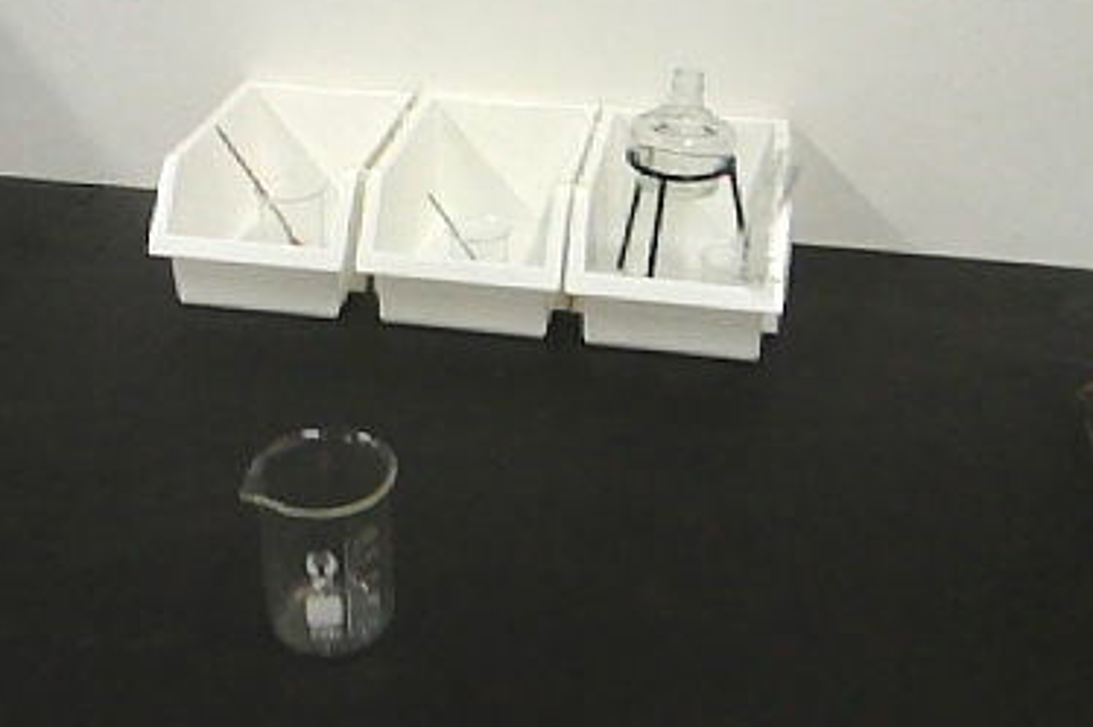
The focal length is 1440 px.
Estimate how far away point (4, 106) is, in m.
1.323
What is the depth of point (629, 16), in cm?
116.4
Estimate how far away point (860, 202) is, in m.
1.184
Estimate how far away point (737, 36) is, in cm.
114.9
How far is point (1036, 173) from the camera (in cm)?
115.2
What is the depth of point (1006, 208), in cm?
116.9
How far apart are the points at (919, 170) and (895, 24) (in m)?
0.126
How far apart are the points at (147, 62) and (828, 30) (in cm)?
58.0
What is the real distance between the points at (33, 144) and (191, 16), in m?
0.212
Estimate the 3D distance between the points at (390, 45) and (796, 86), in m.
0.338
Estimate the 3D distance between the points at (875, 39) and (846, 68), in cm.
3.2
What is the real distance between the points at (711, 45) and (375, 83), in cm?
28.6
